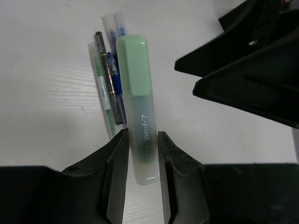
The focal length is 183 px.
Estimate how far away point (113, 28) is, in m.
0.288
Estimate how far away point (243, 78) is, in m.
0.126
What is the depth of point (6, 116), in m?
0.198
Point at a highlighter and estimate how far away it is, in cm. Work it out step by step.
Location: (136, 93)
Endpoints: (130, 35), (147, 184)
Apparent span = √((147 − 130)² + (184 − 35)²) = 150 px
Physical span ≈ 11.4 cm
Distance from the camera = focal length × physical span ÷ apparent span = 183 × 11.4 ÷ 150 = 13.9 cm
